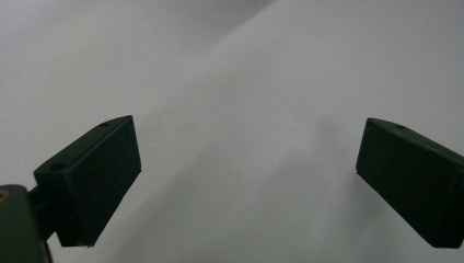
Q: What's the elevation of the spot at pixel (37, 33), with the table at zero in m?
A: Its height is 0.000m.
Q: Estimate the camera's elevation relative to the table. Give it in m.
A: The camera is at 0.117m.
